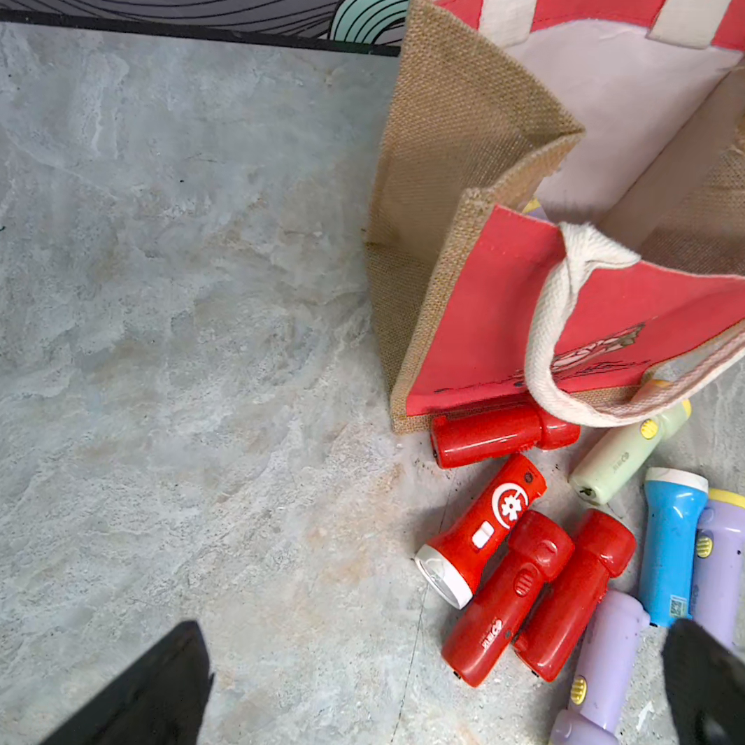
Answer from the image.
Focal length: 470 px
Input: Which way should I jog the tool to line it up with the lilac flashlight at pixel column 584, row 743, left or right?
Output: right
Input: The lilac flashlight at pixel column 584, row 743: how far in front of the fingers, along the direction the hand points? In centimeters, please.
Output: 11.2
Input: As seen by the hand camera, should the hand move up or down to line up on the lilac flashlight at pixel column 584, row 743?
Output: down
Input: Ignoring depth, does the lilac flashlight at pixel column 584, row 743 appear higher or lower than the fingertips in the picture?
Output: lower
